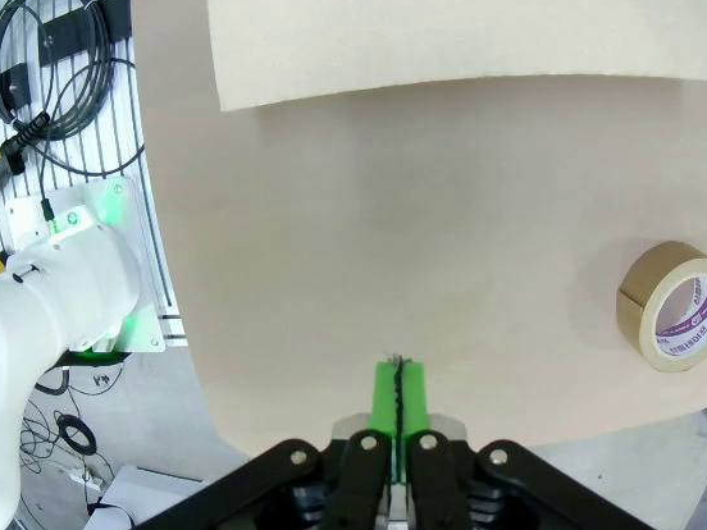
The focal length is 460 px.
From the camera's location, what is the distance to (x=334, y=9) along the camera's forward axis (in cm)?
21.9

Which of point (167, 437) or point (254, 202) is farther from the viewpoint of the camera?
point (167, 437)

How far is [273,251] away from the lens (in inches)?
14.86

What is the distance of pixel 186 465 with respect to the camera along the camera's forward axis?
1647 millimetres

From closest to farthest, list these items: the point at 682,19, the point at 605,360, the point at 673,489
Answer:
the point at 682,19, the point at 605,360, the point at 673,489

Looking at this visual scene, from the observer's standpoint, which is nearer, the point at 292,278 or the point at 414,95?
the point at 414,95

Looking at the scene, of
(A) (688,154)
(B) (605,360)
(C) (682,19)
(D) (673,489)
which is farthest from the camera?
(D) (673,489)

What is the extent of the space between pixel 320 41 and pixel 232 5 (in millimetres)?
57

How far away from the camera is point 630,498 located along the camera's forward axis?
1.605 m

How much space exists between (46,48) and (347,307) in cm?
51.1

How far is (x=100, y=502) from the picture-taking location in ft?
4.924

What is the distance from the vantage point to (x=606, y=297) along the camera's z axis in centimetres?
37.0

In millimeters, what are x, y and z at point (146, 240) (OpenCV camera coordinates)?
(-262, -31, 538)

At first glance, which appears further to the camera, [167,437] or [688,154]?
[167,437]

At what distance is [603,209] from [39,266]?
21.64 inches

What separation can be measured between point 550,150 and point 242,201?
25.2cm

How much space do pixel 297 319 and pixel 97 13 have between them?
43.6cm

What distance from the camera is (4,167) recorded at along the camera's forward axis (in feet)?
1.570

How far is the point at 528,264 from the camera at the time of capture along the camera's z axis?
365 mm

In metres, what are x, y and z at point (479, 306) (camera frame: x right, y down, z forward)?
(0.108, 0.036, 0.381)

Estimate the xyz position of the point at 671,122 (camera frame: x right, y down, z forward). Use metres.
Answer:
(0.273, -0.123, 0.313)

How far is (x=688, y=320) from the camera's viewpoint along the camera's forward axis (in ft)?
1.179

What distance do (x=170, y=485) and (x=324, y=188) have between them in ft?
5.785
